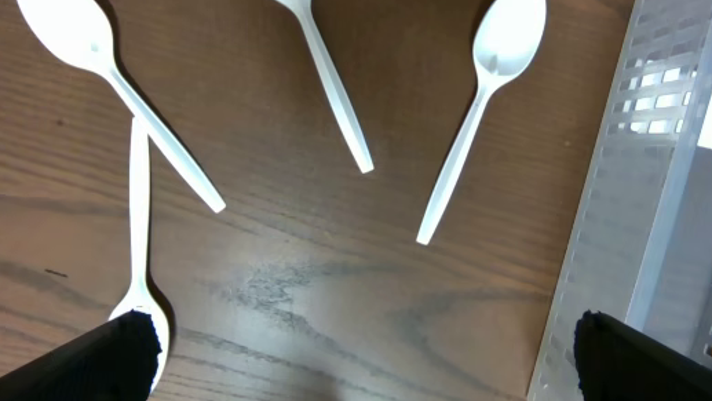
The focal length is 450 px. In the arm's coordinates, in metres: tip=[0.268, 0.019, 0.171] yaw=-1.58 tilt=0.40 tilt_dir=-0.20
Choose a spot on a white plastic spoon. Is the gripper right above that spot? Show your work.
White plastic spoon: pixel (65, 18)
Going straight down, the gripper lands at: (337, 213)
Offset right in the image ≈ -0.152 m
Offset up in the image ≈ 0.112 m
Image right, in the arm's axes = (cos(yaw), sin(yaw)) = (cos(-1.58), sin(-1.58)) = (-0.009, -1.000)
Image up, in the arm's axes = (-sin(yaw), cos(yaw)) = (1.000, -0.009)
Move = offset right · image right + offset up · image up = -0.152 · (-0.009, -1.000) + 0.112 · (1.000, -0.009) = (0.113, 0.151) m
Goal = tip + move = (0.268, 0.019) + (0.113, 0.151) = (0.381, 0.170) m
Distance to move = √(0.113² + 0.151²) = 0.189 m
Lined up (within 0.02 m)? 0.189 ≥ 0.02, so no
